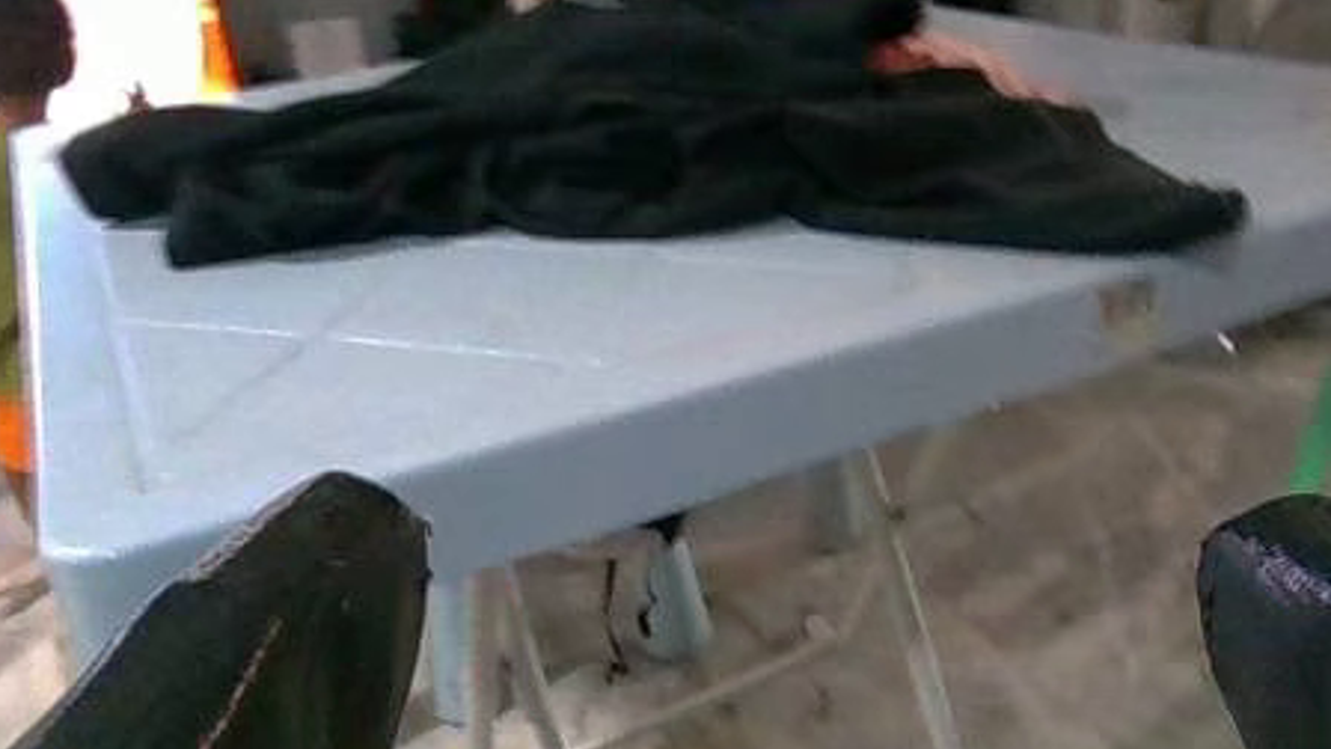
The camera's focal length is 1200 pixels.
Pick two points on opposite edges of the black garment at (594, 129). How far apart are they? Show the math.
True size ≈ 49.6 cm
Edges: (78, 138), (1097, 122)
Size in the image = √((1097 - 78)² + (138 - 122)²) = 1019 px
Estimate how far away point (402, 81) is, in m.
0.574
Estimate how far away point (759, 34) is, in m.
0.578
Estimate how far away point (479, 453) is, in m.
0.342
